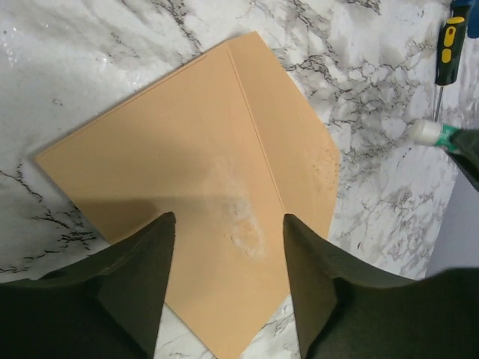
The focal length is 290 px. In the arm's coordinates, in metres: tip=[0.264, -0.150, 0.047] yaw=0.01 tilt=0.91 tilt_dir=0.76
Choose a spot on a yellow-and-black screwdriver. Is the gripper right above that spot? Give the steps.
Yellow-and-black screwdriver: at (453, 33)
Going straight down, the gripper lands at: (191, 202)
Error right in the image ≈ 0.377 m
Error up in the image ≈ 0.132 m
Image right, in the arm's axes = (cos(yaw), sin(yaw)) = (cos(0.01), sin(0.01)) = (1.000, 0.010)
Image up, in the arm's axes = (-sin(yaw), cos(yaw)) = (-0.010, 1.000)
Move = error right × image right + error up × image up = 0.377 × (1.000, 0.010) + 0.132 × (-0.010, 1.000) = (0.376, 0.136) m
New position = tip + move = (0.264, -0.150) + (0.376, 0.136) = (0.640, -0.014) m
Length of the move = √(0.376² + 0.136²) = 0.400 m
Lined up (within 0.02 m)? 0.400 ≥ 0.02, so no
